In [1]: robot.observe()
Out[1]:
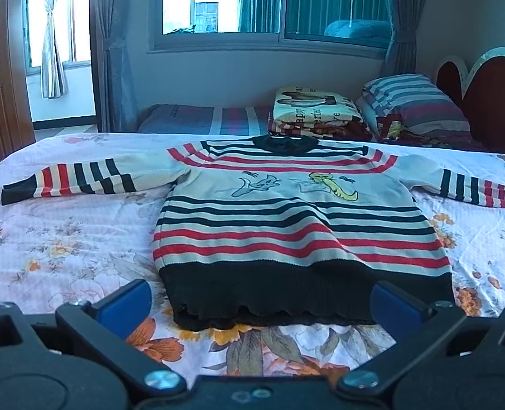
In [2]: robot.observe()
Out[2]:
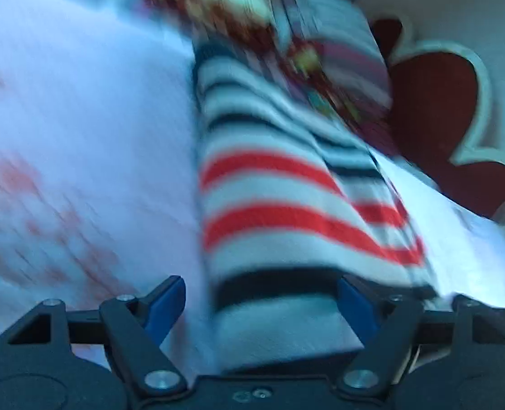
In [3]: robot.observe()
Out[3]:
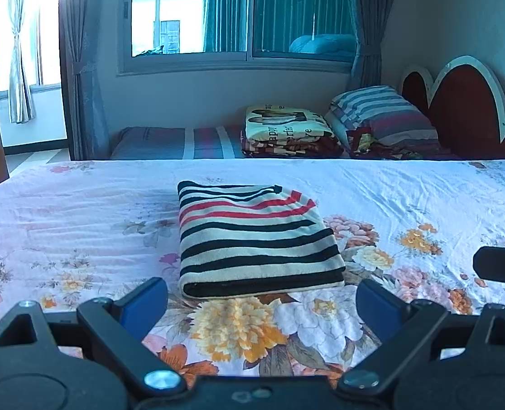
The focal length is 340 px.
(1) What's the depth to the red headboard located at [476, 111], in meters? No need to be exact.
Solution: approx. 1.55 metres
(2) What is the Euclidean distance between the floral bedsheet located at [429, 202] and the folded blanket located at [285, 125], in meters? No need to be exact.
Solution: approx. 1.15 metres
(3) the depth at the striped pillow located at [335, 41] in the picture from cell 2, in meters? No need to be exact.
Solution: approx. 1.20 metres
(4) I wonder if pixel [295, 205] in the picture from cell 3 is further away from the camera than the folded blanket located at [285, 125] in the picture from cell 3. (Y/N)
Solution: N
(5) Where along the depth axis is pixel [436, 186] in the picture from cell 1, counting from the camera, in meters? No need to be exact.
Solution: approx. 0.63 metres
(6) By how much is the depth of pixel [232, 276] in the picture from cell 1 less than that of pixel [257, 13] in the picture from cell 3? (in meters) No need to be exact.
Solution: 1.65 metres
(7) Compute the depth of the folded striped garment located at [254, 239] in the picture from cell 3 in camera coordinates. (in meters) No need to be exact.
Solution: approx. 0.46 metres
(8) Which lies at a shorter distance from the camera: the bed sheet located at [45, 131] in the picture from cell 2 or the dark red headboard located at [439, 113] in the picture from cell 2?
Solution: the bed sheet
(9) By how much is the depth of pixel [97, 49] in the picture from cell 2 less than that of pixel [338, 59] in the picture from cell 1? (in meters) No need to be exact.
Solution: 1.84 metres
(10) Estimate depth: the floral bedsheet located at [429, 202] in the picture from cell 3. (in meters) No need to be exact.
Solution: approx. 0.70 metres
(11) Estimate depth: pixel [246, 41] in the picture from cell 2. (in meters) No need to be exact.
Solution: approx. 1.05 metres
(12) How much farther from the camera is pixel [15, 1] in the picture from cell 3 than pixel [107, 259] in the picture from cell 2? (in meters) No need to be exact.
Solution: 2.42 metres
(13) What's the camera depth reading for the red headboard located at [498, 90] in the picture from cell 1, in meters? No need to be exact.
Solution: approx. 1.44 metres
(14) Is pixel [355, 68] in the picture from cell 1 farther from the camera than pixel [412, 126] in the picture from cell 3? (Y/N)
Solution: Y
